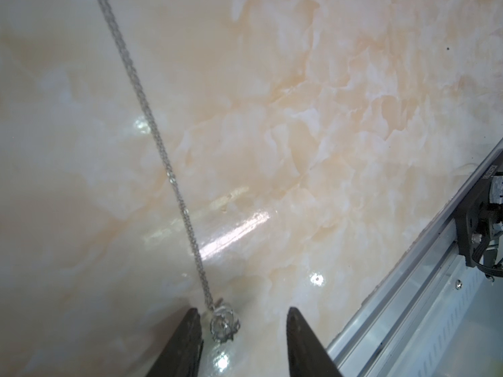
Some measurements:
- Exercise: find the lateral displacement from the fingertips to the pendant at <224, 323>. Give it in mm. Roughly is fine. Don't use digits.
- left by nine millimetres
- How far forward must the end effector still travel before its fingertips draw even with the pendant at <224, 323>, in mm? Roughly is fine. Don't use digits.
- six millimetres
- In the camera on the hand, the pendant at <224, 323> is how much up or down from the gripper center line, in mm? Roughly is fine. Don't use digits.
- down by eleven millimetres
